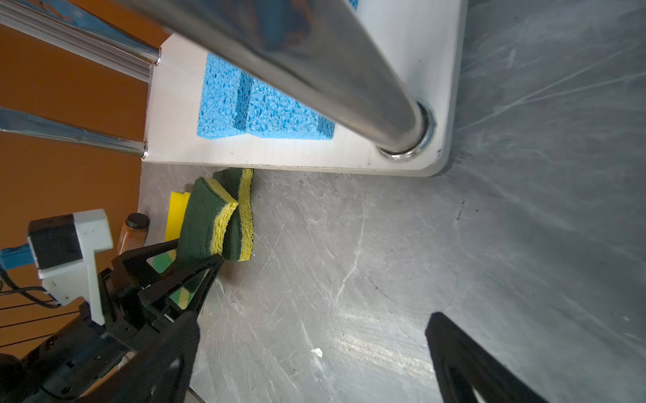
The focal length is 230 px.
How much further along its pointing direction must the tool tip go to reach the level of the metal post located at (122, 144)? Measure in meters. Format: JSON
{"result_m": 0.31}
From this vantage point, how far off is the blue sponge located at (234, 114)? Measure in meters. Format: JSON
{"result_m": 0.20}
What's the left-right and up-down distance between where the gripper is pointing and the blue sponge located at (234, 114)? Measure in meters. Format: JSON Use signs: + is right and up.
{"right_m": -0.07, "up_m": 0.06}
